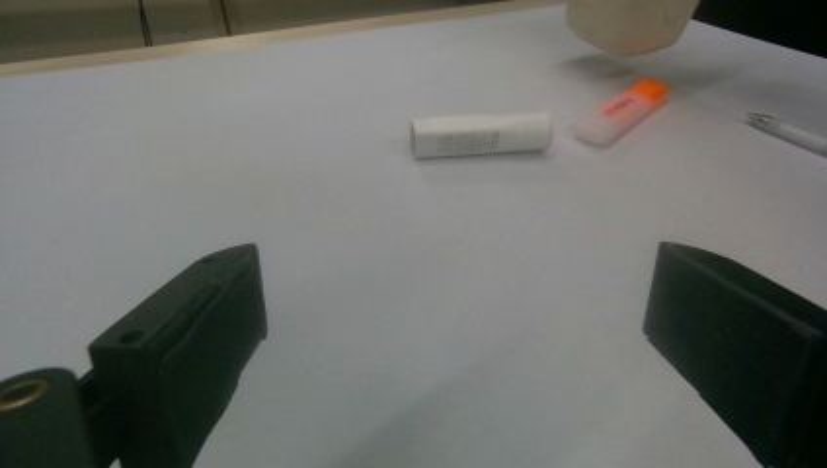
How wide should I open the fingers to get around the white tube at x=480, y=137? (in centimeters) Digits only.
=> 2.4
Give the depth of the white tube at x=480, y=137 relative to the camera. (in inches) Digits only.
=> 10.2
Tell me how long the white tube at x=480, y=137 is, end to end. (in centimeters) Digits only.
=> 9.0
